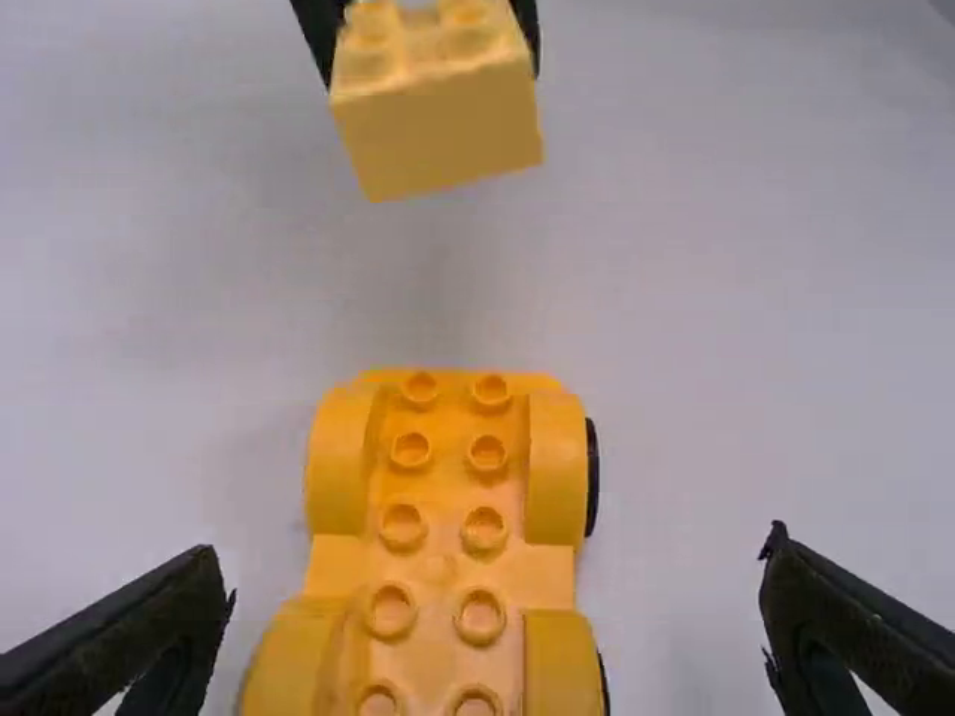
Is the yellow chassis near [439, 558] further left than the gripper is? yes
